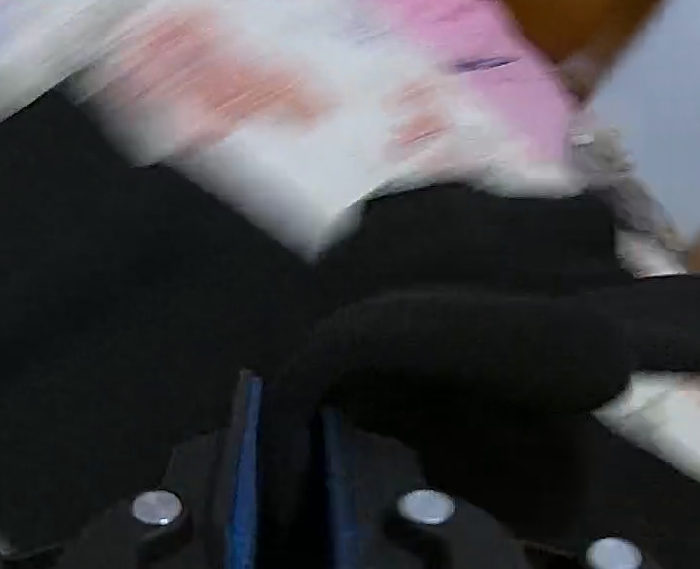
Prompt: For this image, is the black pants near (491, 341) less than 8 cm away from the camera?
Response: no

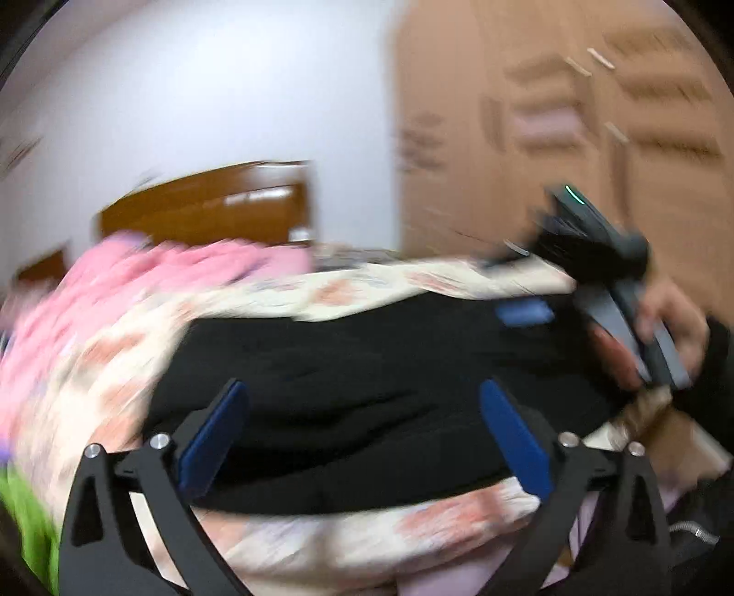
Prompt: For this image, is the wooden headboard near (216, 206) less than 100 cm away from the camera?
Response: no

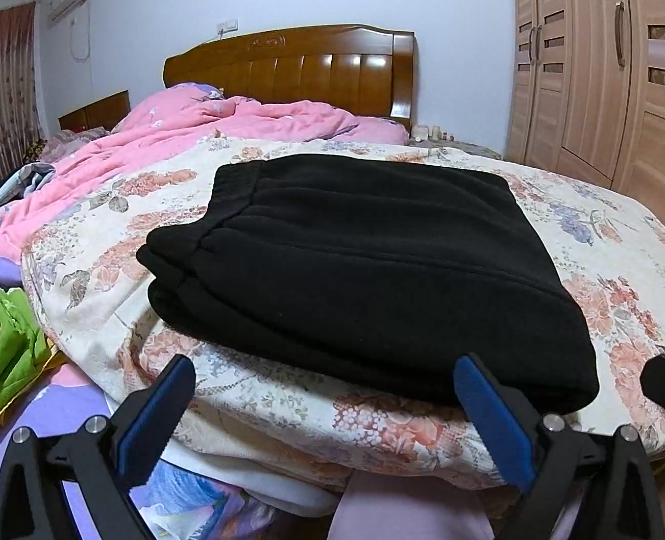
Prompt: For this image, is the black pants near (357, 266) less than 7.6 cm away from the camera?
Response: no

